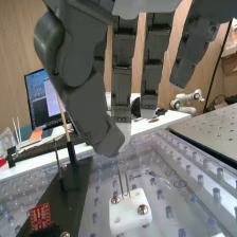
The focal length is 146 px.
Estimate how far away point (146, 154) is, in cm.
26.3
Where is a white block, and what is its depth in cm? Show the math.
Pixel: (129, 214)
Opposite edges: (109, 218), (148, 204)
Apparent span = sqrt((148 - 109)^2 + (218 - 204)^2) = 41 px
True span: about 3.9 cm
Depth = focal length * true span / apparent span = 146 * 3.9 / 41 = 13.9 cm
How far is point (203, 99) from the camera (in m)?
2.536
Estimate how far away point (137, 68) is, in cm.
251.7
